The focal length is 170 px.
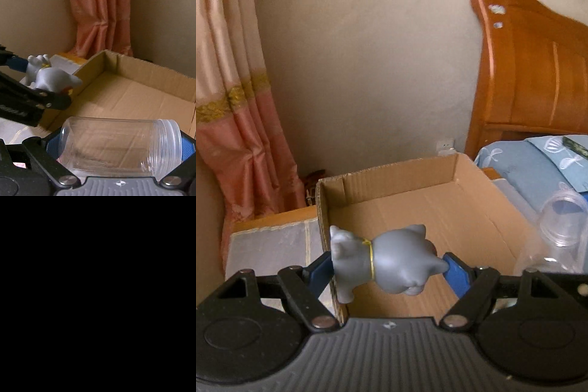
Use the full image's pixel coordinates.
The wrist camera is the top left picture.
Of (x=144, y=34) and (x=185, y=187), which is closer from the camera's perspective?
(x=185, y=187)

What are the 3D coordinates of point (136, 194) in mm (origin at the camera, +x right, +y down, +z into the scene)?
(12, 32, 52)

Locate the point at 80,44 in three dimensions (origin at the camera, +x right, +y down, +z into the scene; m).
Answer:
(-0.080, -0.235, 0.761)

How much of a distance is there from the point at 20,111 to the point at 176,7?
2.678 ft

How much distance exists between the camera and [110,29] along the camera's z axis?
683 mm

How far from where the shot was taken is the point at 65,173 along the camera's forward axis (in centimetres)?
6.5

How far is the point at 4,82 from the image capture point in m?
0.133

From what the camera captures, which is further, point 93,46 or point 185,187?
point 93,46

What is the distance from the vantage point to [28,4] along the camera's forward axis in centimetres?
54.4

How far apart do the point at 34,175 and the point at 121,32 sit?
29.55 inches

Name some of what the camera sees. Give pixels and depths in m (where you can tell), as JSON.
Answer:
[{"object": "clear plastic jar", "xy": [120, 146]}, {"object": "cat", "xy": [51, 74], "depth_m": 0.197}, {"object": "box", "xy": [141, 91], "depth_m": 0.391}]

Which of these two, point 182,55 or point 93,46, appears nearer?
point 93,46

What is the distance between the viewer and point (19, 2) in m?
0.513

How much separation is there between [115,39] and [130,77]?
0.397m

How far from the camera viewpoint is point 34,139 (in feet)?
0.325

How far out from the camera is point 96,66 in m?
0.404

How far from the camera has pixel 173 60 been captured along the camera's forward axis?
34.16 inches

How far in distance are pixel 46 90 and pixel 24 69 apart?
0.237 feet
